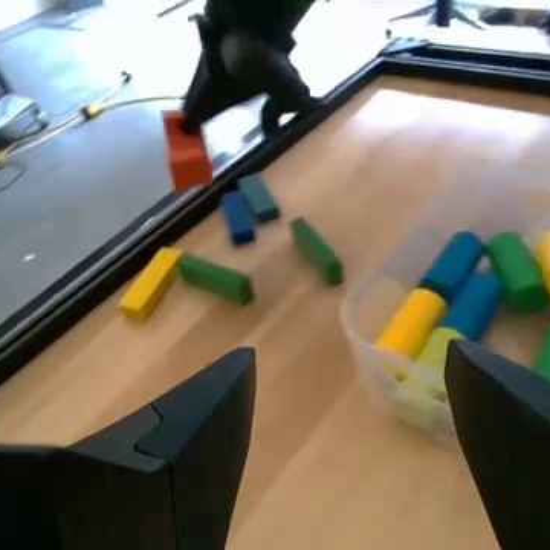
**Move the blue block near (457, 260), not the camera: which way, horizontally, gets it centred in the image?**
left

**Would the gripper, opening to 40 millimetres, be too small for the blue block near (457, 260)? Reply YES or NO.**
NO

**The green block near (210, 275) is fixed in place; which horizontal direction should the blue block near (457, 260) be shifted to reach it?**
left

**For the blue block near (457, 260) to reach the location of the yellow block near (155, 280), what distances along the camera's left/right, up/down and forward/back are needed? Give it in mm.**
left by 248 millimetres, down by 15 millimetres, forward by 68 millimetres

